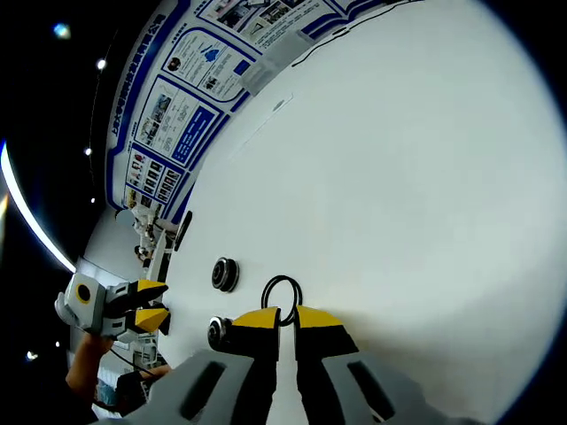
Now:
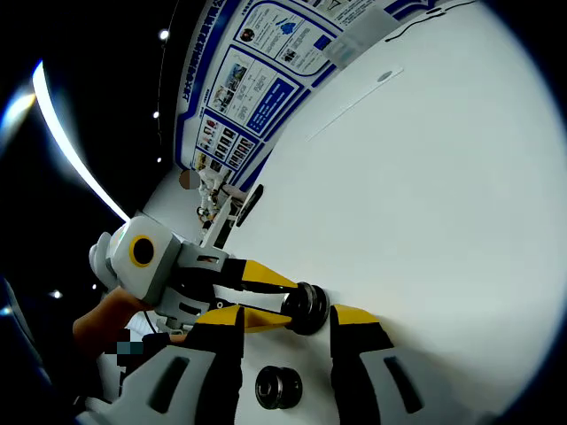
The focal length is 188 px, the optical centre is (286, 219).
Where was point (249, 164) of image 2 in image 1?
[177, 195]
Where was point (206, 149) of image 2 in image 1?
[136, 184]
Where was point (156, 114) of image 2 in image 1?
[88, 151]
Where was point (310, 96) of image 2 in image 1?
[229, 122]
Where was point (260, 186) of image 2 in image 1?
[189, 212]
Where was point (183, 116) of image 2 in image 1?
[113, 151]
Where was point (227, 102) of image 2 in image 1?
[153, 134]
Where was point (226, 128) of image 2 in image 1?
[153, 162]
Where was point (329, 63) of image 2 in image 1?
[244, 90]
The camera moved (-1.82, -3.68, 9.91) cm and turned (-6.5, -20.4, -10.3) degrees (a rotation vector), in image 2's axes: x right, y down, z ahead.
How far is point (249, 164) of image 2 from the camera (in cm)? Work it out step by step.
In image 1: (177, 195)
Lens distortion: too large to triangulate
Estimated depth ~ 311.5 cm
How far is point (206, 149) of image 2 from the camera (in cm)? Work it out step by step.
In image 1: (136, 184)
Lens distortion: too large to triangulate
Estimated depth ~ 305.3 cm
